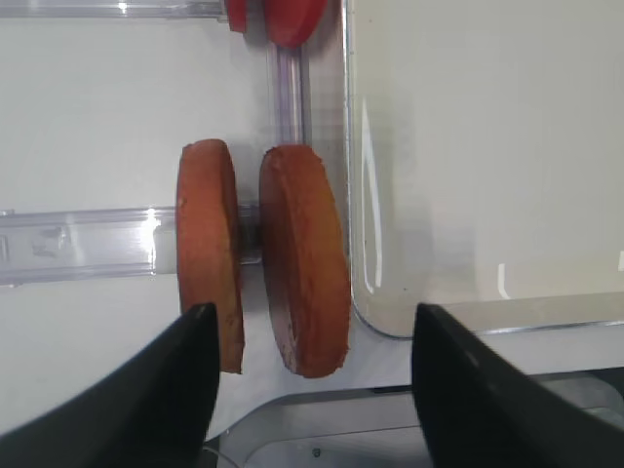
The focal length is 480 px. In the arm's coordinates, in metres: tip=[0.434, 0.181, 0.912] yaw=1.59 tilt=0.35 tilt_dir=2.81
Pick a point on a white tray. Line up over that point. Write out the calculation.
White tray: pixel (468, 147)
Spot straight below the gripper: (303, 296)
Offset right in the image: about 0.102 m
Offset up in the image: about 0.057 m
Image right, in the arm's axes = (cos(yaw), sin(yaw)) = (cos(1.59), sin(1.59)) = (-0.019, 1.000)
Image up, in the arm's axes = (-sin(yaw), cos(yaw)) = (-1.000, -0.019)
Move = offset right * image right + offset up * image up = 0.102 * (-0.019, 1.000) + 0.057 * (-1.000, -0.019) = (-0.059, 0.101) m
Target = tip + move = (0.434, 0.181) + (-0.059, 0.101) = (0.375, 0.282) m
Length of the move = sqrt((-0.059)^2 + 0.101^2) = 0.117 m
Already lined up (within 0.02 m)? 0.117 >= 0.02, so no
